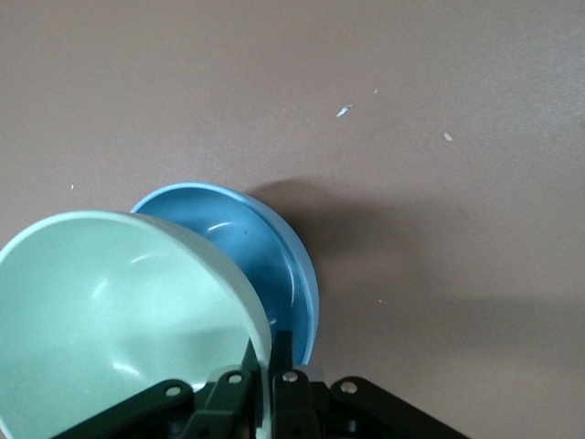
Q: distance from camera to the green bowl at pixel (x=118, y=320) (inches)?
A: The depth is 6.9 inches.
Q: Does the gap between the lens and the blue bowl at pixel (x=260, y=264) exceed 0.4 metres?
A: No
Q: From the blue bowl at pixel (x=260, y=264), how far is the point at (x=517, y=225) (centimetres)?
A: Somewhere around 13.8 centimetres.
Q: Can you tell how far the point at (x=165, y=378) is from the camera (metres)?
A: Its depth is about 0.177 metres.
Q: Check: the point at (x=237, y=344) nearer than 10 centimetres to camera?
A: No
